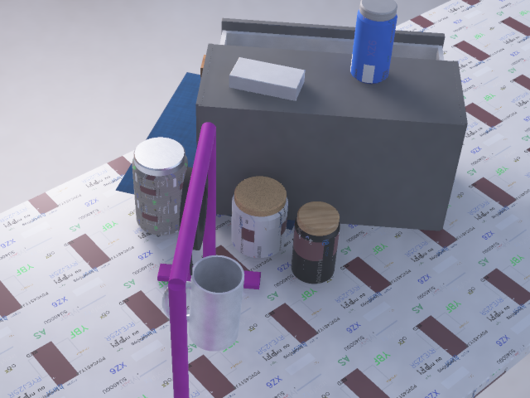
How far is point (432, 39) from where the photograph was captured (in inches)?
62.68

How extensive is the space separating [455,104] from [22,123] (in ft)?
6.428

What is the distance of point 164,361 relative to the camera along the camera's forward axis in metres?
1.323

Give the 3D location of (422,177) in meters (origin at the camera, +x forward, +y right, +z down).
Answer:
(1.464, 0.252, -0.035)

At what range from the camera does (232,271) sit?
3.963 feet

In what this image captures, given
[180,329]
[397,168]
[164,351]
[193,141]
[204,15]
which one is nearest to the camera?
[180,329]

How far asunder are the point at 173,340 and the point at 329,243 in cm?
37.4

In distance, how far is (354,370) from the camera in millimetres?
1324

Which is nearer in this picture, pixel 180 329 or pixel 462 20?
pixel 180 329

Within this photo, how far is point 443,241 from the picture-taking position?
152.4 cm

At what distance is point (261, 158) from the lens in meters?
1.461

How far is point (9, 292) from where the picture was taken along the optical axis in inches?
55.41

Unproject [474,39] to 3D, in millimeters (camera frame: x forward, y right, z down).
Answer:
(1982, 454, -344)

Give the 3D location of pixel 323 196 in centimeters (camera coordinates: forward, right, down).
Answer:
(150.7, 9.6, -0.3)

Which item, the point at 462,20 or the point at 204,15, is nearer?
the point at 462,20

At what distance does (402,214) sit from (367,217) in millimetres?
58

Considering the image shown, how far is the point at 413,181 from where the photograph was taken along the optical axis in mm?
1471

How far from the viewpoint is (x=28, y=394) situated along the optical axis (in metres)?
1.273

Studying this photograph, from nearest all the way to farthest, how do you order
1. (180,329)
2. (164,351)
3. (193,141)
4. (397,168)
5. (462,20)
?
(180,329)
(164,351)
(397,168)
(193,141)
(462,20)

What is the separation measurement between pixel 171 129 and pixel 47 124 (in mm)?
1441

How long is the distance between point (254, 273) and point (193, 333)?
0.785 feet

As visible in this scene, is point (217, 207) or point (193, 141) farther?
point (193, 141)

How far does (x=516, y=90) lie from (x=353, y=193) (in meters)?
0.545
